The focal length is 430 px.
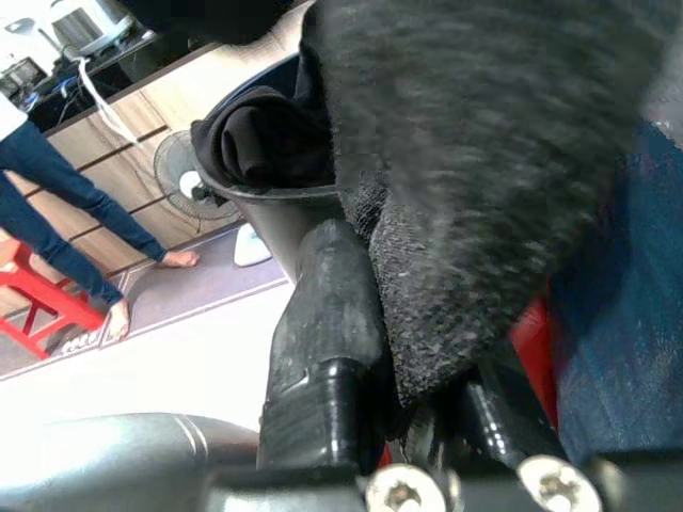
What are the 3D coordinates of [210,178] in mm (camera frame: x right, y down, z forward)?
(-109, -60, 361)

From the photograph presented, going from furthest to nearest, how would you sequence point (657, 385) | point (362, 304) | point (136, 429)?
point (136, 429), point (657, 385), point (362, 304)

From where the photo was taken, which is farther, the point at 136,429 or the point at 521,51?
the point at 136,429

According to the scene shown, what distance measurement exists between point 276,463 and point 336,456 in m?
0.010

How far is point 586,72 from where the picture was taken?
0.234 feet

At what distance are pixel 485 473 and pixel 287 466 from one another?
0.032 meters

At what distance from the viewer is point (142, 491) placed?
291 millimetres

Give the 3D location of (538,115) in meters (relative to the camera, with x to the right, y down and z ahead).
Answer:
(0.034, -0.023, 0.074)

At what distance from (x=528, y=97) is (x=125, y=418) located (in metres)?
0.374

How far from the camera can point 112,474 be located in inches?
11.24

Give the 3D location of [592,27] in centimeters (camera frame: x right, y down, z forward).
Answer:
(4.1, -3.6, 6.9)

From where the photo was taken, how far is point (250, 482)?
0.058 metres

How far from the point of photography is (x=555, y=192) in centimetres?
7.7

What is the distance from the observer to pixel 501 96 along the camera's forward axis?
7.4cm

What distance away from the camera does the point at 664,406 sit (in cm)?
23.7

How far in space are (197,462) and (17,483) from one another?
4.60 inches

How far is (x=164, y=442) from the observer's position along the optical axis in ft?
1.096

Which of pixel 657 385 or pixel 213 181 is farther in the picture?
pixel 213 181

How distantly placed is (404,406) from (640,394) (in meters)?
0.273

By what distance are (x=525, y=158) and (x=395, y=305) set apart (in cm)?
3.8

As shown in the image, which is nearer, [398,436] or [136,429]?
[398,436]

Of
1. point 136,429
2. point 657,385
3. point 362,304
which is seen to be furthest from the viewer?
point 136,429

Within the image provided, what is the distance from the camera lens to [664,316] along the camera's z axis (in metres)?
0.222
